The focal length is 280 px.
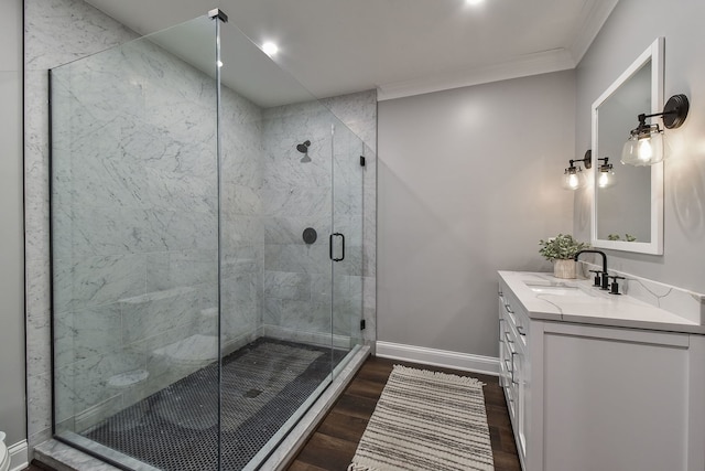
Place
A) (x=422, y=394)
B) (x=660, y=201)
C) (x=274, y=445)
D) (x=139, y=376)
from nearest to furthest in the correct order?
(x=660, y=201)
(x=274, y=445)
(x=139, y=376)
(x=422, y=394)

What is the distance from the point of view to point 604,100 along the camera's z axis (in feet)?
5.73

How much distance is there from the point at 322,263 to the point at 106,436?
1.71 m

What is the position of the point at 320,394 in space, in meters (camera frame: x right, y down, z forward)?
(-0.23, 1.14, 2.05)

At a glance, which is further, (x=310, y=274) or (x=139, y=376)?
(x=310, y=274)

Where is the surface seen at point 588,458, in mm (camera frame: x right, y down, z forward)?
(933, 878, 1123)

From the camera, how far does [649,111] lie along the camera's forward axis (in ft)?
4.42

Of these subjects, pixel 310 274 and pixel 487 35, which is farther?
pixel 310 274

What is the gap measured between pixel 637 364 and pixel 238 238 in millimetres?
2516

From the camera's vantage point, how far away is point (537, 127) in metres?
2.35

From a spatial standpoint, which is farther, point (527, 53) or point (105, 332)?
point (527, 53)

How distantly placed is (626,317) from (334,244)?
194 cm

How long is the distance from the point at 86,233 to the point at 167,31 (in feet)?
4.04

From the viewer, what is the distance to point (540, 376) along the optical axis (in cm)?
118

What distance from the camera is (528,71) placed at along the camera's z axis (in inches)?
92.1

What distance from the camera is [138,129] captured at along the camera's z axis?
5.96 ft

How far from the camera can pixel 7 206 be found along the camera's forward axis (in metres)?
1.40

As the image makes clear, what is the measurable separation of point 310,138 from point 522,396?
7.67 feet

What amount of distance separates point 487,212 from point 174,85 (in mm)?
2631

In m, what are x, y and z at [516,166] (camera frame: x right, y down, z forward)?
(1.38, -0.59, 2.41)

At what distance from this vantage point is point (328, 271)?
2.57 metres

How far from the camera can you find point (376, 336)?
2867mm

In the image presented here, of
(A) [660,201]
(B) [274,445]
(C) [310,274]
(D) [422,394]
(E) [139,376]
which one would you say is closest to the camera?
(A) [660,201]
